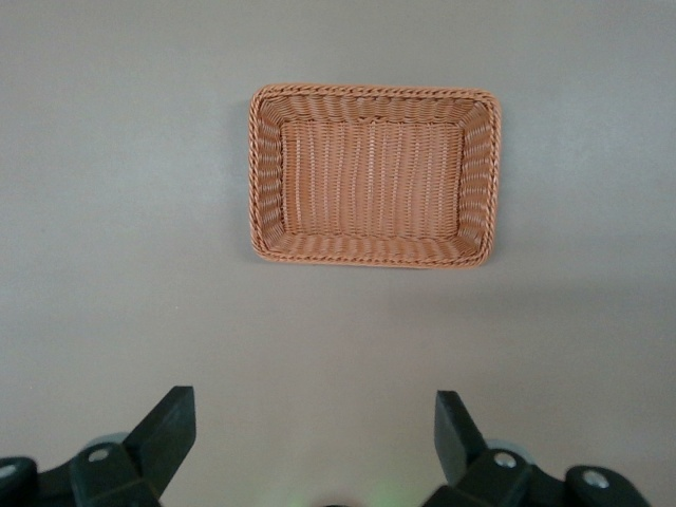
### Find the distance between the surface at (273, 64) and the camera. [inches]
It's about 24.0 in away.

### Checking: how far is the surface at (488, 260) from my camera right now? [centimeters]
Estimated at 64.1 cm.

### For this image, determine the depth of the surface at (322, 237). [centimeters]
I'd say 63.7 cm.

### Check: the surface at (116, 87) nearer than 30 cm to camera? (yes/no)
no

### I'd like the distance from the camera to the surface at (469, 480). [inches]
It's about 4.0 in away.

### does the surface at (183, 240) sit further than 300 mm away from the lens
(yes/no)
yes

